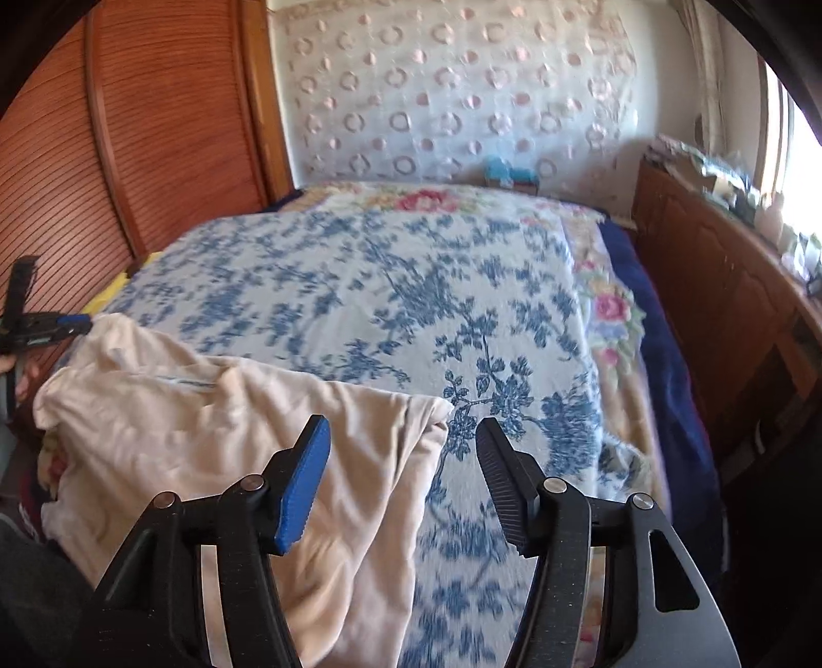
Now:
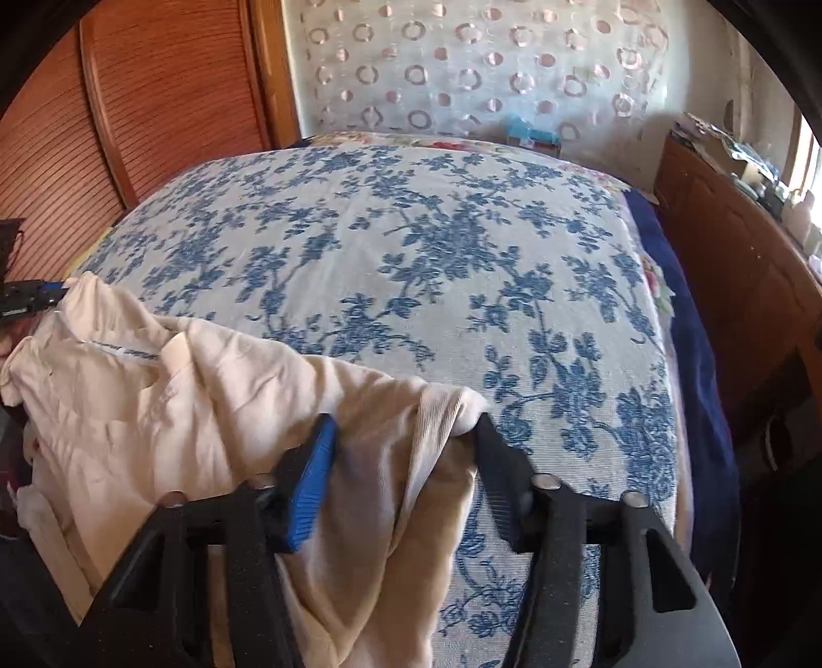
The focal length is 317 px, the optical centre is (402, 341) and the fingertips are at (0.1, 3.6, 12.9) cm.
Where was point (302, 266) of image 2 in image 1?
[314, 319]
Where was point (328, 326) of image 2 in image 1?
[337, 362]
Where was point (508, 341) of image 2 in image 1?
[462, 367]
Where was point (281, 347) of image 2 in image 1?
[308, 375]
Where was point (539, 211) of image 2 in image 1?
[494, 265]
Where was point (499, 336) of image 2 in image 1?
[455, 363]
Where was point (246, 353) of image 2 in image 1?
[283, 380]
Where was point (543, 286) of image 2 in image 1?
[490, 326]
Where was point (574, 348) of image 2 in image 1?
[510, 368]
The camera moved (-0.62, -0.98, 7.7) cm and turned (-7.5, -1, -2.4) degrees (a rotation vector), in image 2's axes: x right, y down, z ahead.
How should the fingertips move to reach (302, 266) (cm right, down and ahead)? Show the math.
Same point in image 1: (314, 319)
Lens distortion: too large to triangulate
Estimated depth: about 19.9 cm
Right of the camera: about -6.6 cm
Down from the camera: about -4.9 cm
Offset = (right, down, depth) - fingertips = (-6.6, -4.9, 19.9) - (0.1, 3.6, 12.9) = (-6.7, -8.5, 7.0) cm
Is that point where the fingertips would close? no
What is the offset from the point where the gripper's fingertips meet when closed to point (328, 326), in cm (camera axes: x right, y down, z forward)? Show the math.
Same point in image 1: (337, 362)
Lens distortion: small
With the camera's turn undone = (337, 362) rotated by (7.5, 1, 2.4) degrees = (343, 318)
Shift in x = 343 - 328 = 15 px
Pixels from centre = 343 - 402 = -59 px
Depth = (focal length * move right - pixels from centre * move ahead) / shift = (317 * (-0.62) - (-59) * 7.7) / 15 = (-196.54 - (-454.3)) / 15 = 257.76 / 15 = 17.2 cm
Right of the camera = (x - centre x) * depth / focal length = (328 - 402) * 17.2 / 317 = -4.0 cm
Down from the camera = (y - centre y) * depth / focal length = (326 - 341) * 17.2 / 317 = -0.8 cm
Offset = (right, down, depth) - fingertips = (-4.0, -0.8, 17.2) - (0.1, 3.6, 12.9) = (-4.1, -4.4, 4.3) cm
Is that point where the fingertips would close? no
